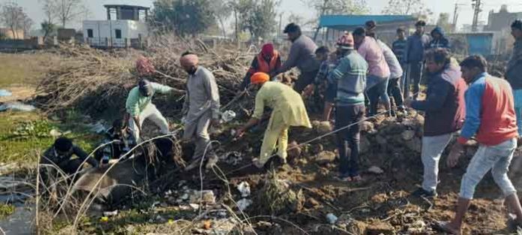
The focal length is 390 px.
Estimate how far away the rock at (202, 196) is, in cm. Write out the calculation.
Opposite edges: (188, 197), (215, 197)
True size ≈ 32.4 cm
Size in pixels = 215 − 188 = 27 px
Depth = focal length × true size / size in pixels = 390 × 32.4 / 27 = 468.0 cm
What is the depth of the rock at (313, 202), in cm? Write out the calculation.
Opposite edges: (305, 203), (322, 206)
True size ≈ 19.7 cm
Size in pixels = √((322 − 305)² + (206 − 203)²) = 17 px
Depth = focal length × true size / size in pixels = 390 × 19.7 / 17 = 451.9 cm
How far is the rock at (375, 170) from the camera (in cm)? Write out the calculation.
Opposite edges: (368, 168), (384, 172)
True size ≈ 20.7 cm
Size in pixels = √((384 − 368)² + (172 − 168)²) = 16 px
Depth = focal length × true size / size in pixels = 390 × 20.7 / 16 = 504.6 cm
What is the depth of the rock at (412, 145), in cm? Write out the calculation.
Opposite edges: (404, 140), (421, 140)
True size ≈ 22.4 cm
Size in pixels = 421 − 404 = 17 px
Depth = focal length × true size / size in pixels = 390 × 22.4 / 17 = 513.9 cm
